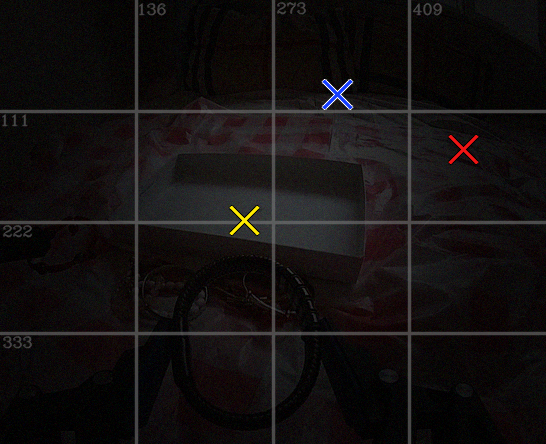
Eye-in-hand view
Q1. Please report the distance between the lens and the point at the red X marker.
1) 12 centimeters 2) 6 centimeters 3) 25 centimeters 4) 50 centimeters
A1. 4

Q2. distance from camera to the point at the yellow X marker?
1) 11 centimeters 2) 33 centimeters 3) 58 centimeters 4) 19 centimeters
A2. 2

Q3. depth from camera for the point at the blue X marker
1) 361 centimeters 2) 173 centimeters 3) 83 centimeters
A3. 3

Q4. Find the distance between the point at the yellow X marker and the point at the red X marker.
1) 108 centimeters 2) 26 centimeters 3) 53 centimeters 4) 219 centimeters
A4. 3

